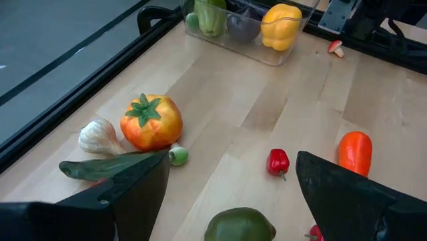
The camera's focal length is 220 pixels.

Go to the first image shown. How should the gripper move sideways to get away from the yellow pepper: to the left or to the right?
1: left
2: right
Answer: 1
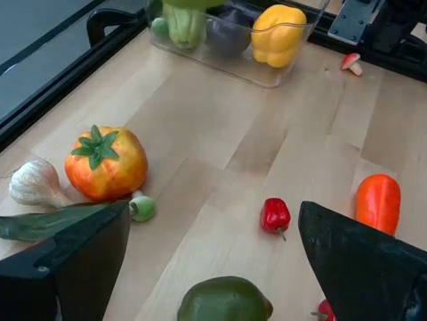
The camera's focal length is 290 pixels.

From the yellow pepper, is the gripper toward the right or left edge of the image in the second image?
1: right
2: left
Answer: 2
